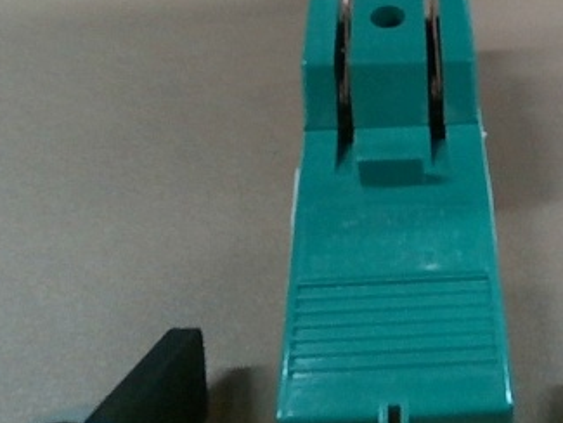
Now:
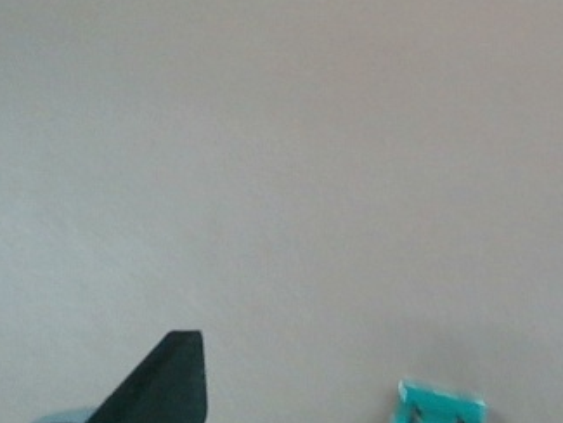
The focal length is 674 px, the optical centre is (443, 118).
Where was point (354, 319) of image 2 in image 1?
[233, 27]
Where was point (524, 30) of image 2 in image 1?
out of view
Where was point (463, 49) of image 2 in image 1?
out of view
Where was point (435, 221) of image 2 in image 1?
out of view
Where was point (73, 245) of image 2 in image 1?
out of view
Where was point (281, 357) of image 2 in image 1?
[118, 87]
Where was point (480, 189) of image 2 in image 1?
out of view
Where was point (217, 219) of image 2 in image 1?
out of view
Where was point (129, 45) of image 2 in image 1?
out of view
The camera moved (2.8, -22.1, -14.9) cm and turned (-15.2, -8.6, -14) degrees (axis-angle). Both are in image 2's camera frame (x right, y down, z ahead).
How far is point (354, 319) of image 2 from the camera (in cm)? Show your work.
Same point in image 1: (233, 27)
Lens distortion: small
Corrected for the turn = (233, 27) rotated by (15.2, 8.6, 14) degrees = (379, -198)
Shift in y = -198 - 319 = -517 px
Pixels from centre = -198 - 118 = -316 px
Depth = (focal length · move down - pixels from centre · move ahead) / shift = (674 · (-22.1) - (-316) · (-14.9)) / (-517) = (-14895.4 - 4708.4) / (-517) = -19603.8 / (-517) = 37.9 cm
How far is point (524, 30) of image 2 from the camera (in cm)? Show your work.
Same point in image 1: out of view, so can't triangulate
Depth by eye ≈ 47.1 cm
